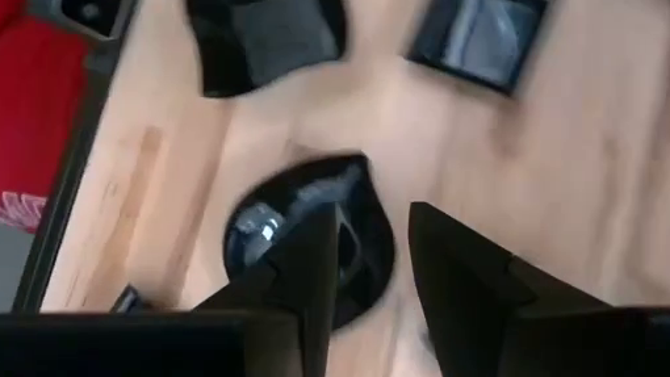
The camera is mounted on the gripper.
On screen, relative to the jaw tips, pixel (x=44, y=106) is higher.
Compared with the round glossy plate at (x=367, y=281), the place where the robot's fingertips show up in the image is higher.
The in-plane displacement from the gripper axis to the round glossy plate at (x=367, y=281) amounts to 4 millimetres right and 81 millimetres down.
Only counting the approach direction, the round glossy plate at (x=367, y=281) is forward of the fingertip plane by 77 millimetres.
